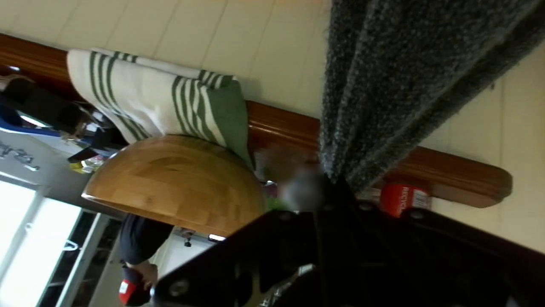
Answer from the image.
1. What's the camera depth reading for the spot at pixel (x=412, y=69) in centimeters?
The distance from the camera to the spot at pixel (x=412, y=69) comes out to 13.9 cm.
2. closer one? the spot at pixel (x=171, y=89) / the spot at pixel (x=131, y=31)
Between the spot at pixel (x=171, y=89) and the spot at pixel (x=131, y=31), the lens is nearest to the spot at pixel (x=171, y=89).
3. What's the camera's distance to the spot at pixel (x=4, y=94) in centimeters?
The z-distance from the camera to the spot at pixel (x=4, y=94) is 45.6 cm.
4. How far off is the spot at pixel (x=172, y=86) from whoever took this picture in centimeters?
From the viewpoint of this photo, the spot at pixel (x=172, y=86) is 40.7 cm away.
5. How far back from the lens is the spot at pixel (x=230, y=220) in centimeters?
Relative to the camera, the spot at pixel (x=230, y=220) sits at a depth of 40.7 cm.
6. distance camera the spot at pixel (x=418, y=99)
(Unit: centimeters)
The distance from the camera to the spot at pixel (x=418, y=99) comes out to 14.4 cm.
